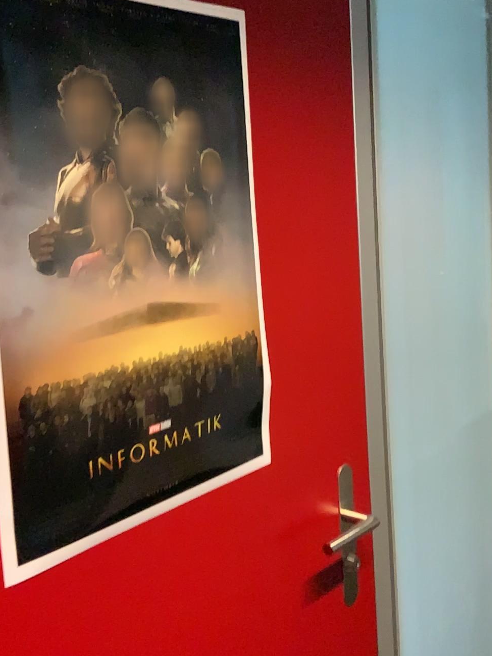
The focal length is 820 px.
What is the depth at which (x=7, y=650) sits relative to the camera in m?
0.86

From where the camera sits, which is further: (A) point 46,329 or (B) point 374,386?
(B) point 374,386

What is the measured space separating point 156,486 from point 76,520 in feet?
0.39

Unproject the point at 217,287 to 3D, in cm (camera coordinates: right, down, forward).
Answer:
(-4, -5, 105)

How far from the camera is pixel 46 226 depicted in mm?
844

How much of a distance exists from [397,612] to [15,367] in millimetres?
943

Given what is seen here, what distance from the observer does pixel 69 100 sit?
86 cm

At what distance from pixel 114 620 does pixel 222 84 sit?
668 millimetres

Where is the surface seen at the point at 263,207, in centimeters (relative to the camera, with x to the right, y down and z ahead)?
(3, -17, 113)

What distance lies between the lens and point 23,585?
0.87 meters

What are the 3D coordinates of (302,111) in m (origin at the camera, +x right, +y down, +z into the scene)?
(0.08, -0.32, 1.19)

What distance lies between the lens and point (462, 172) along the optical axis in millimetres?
1618

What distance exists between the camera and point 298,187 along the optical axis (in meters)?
1.19

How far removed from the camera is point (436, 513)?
1601 mm

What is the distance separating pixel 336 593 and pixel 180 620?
1.19 ft

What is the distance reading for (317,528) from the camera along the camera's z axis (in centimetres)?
129

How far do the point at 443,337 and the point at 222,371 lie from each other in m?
0.68

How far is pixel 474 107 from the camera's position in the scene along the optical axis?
164 cm

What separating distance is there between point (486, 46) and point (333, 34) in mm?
572
